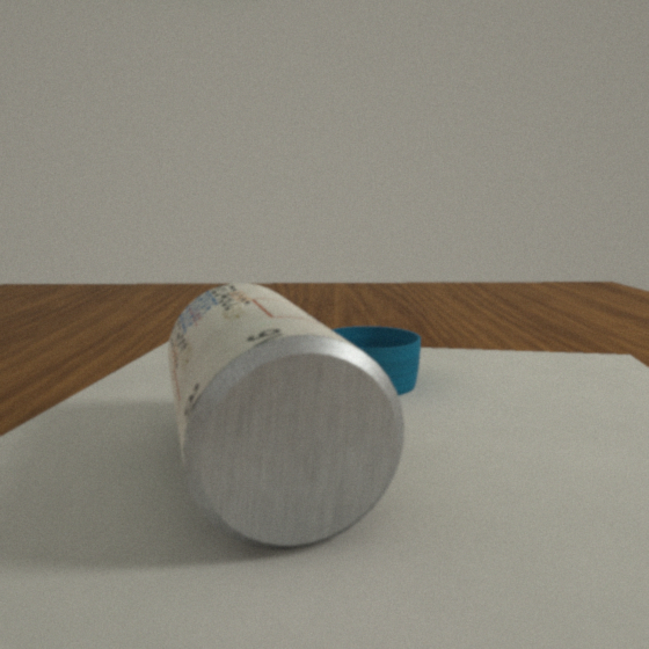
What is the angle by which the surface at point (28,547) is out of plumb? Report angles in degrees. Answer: about 90 degrees
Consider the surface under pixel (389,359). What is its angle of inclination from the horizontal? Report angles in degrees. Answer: about 89 degrees
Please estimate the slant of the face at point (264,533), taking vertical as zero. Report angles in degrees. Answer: about 0 degrees
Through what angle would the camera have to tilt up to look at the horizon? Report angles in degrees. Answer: about 12 degrees
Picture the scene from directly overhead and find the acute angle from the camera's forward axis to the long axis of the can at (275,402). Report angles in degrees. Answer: about 17 degrees
